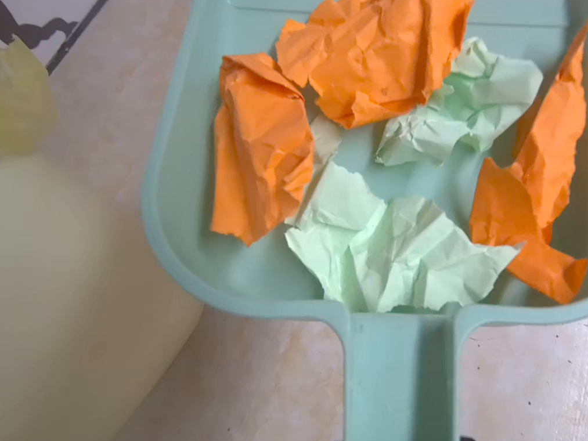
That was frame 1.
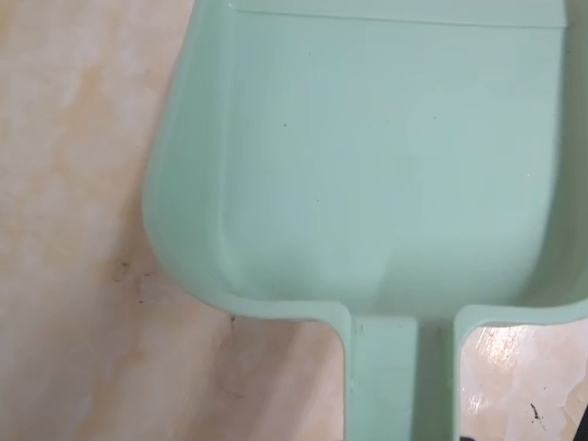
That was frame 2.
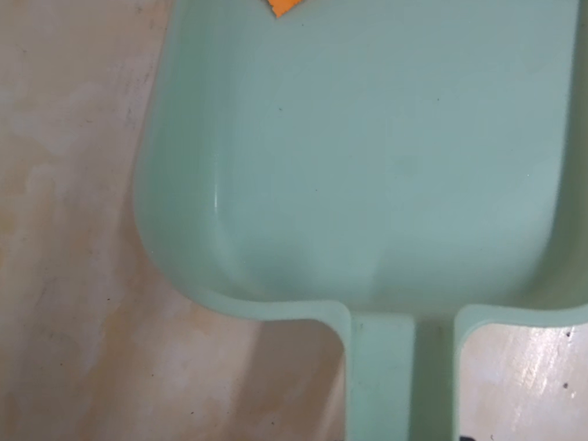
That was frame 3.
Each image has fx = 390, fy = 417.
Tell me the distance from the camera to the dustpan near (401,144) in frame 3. 5.2 in
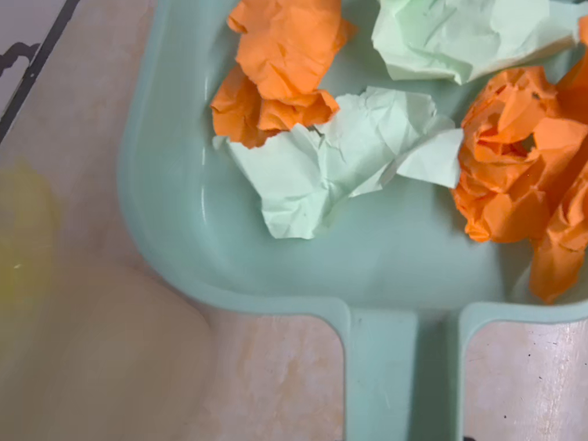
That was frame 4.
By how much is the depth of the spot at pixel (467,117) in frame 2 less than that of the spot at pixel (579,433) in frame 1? 5.0 in
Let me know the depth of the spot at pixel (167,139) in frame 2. 4.8 in
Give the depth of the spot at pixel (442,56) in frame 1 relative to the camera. 4.5 in
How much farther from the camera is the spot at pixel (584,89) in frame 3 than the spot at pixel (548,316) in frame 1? 1.6 in
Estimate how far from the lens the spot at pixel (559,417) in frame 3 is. 4.8 in
